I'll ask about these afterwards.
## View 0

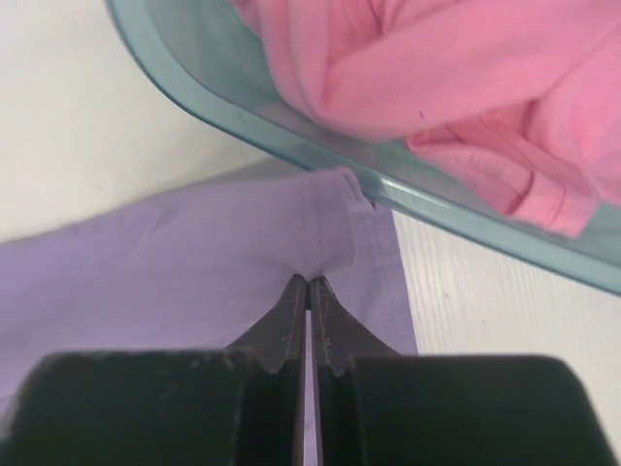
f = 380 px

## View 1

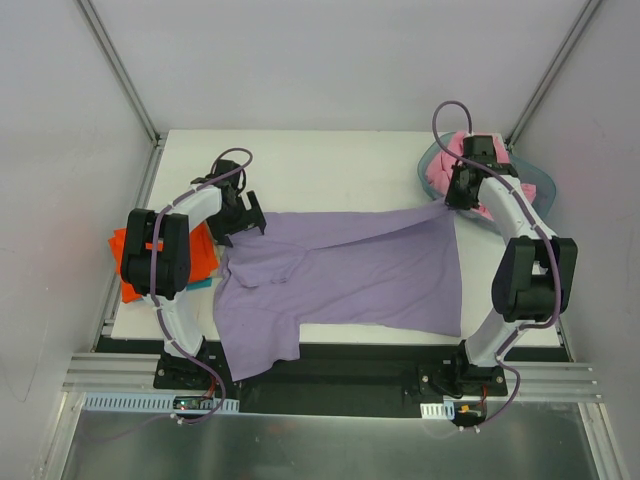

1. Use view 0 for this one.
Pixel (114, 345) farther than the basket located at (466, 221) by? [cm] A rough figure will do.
roughly 11 cm
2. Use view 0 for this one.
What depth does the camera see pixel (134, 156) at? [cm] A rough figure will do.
roughly 26 cm
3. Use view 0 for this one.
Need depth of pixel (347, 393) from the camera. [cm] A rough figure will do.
roughly 3 cm
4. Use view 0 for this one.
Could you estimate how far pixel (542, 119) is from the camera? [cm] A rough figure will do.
roughly 21 cm
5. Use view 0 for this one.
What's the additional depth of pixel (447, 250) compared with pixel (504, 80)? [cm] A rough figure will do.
roughly 6 cm
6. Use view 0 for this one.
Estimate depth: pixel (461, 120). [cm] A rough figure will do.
roughly 21 cm
